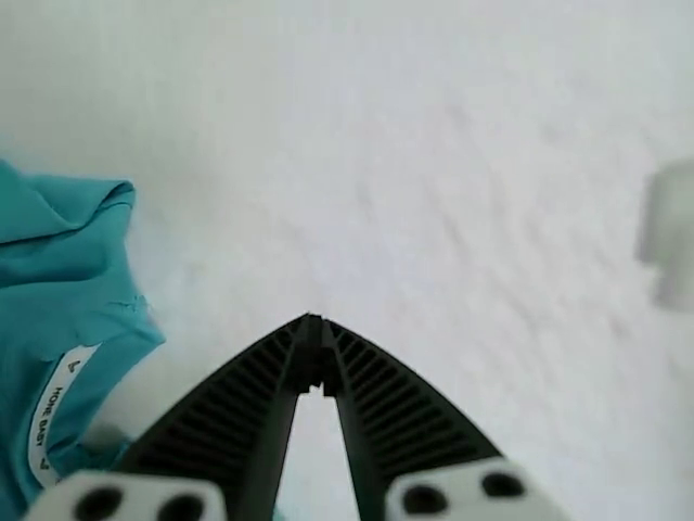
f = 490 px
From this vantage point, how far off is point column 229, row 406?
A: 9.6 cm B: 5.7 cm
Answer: A
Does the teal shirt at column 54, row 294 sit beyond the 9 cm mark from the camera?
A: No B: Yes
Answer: B
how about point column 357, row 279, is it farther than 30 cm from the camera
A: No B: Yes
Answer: A
